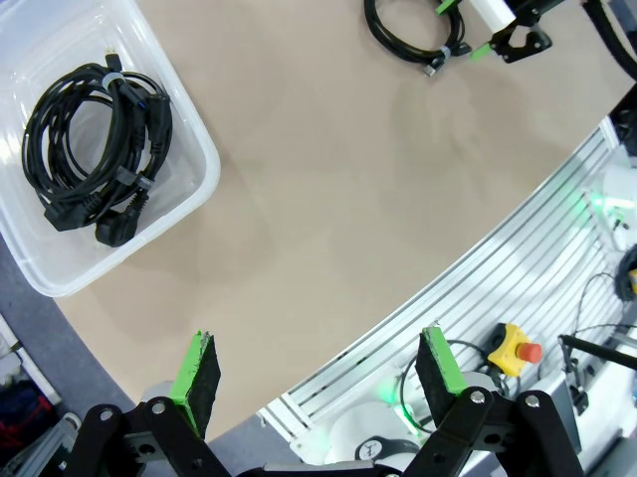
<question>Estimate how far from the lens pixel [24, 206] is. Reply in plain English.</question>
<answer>Pixel [24, 206] is at a depth of 28.2 centimetres.</answer>
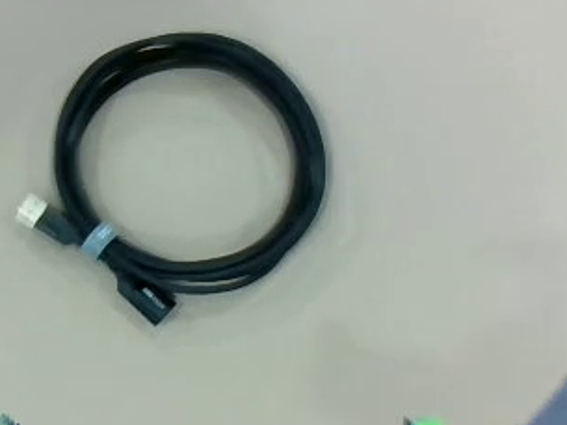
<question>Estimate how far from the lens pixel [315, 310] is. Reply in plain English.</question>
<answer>Pixel [315, 310] is at a depth of 37.9 centimetres.</answer>
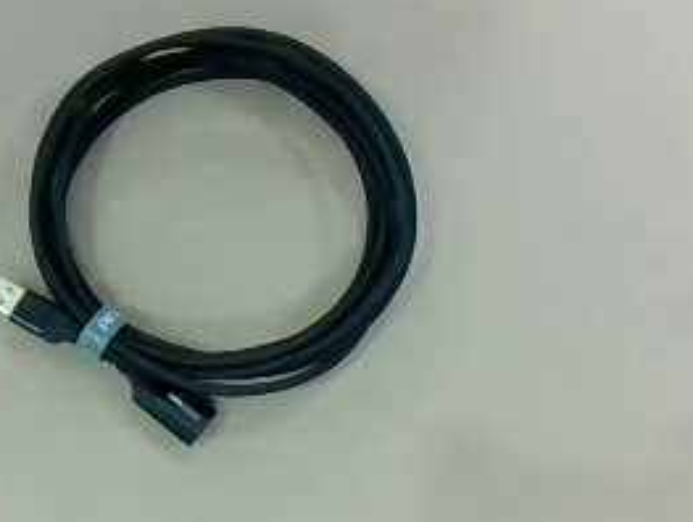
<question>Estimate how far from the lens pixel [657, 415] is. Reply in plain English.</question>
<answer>Pixel [657, 415] is at a depth of 38.8 centimetres.</answer>
